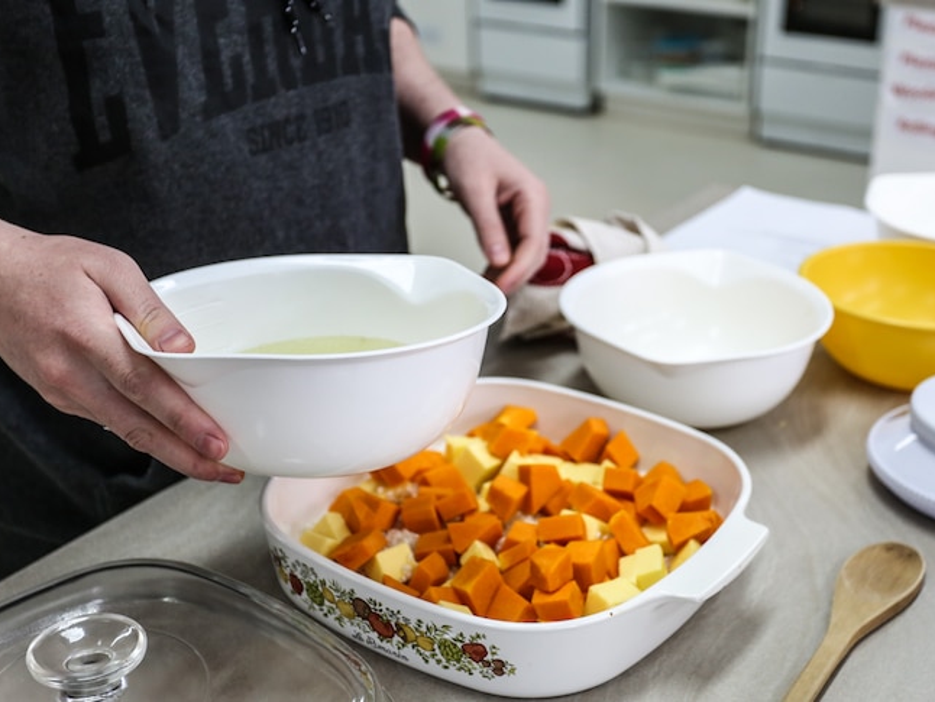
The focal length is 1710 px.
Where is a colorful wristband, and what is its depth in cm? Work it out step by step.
Position in the image: (440, 144)
Endpoints: (429, 180), (462, 106)
Apparent size = √((462 − 429)² + (180 − 106)²) = 81 px
True size ≈ 6.6 cm
Depth = focal length × true size ÷ apparent size = 1710 × 6.6 ÷ 81 = 139.3 cm
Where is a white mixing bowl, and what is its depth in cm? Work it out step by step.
Position in the image: (339, 379)
Endpoints: (136, 351), (484, 348)
Apparent size = √((484 − 136)² + (351 − 348)²) = 348 px
True size ≈ 20.0 cm
Depth = focal length × true size ÷ apparent size = 1710 × 20.0 ÷ 348 = 98.3 cm
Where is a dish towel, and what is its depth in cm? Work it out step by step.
Position in the image: (568, 264)
Endpoints: (501, 333), (633, 214)
Apparent size = √((633 − 501)² + (333 − 214)²) = 178 px
True size ≈ 14.3 cm
Depth = focal length × true size ÷ apparent size = 1710 × 14.3 ÷ 178 = 137.4 cm
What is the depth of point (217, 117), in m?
1.237
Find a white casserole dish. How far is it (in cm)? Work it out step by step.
Position in the image: (500, 639)
Endpoints: (291, 599), (764, 530)
Apparent size = √((764 − 291)² + (599 − 530)²) = 478 px
True size ≈ 28.3 cm
Depth = focal length × true size ÷ apparent size = 1710 × 28.3 ÷ 478 = 101.2 cm
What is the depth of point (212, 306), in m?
1.060
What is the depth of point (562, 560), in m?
1.021
